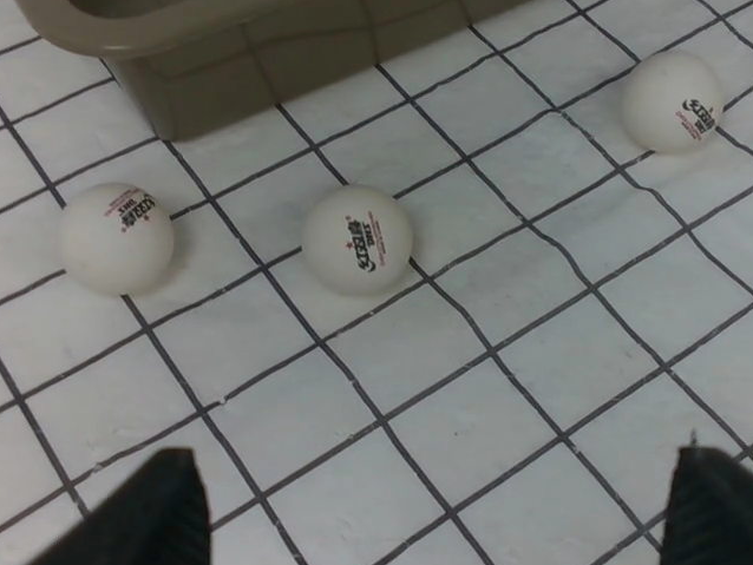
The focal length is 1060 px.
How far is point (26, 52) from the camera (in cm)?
46.0
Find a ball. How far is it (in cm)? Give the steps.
Position in the image: (112, 223)
Endpoints: (59, 239), (174, 239)
Span in pixels = 174 - 59 = 115 px
Actual span ≈ 3.9 cm
Depth = focal length · actual span / span in pixels = 1060 · 3.9 / 115 = 35.9 cm
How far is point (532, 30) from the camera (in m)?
0.481
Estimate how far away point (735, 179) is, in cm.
43.4
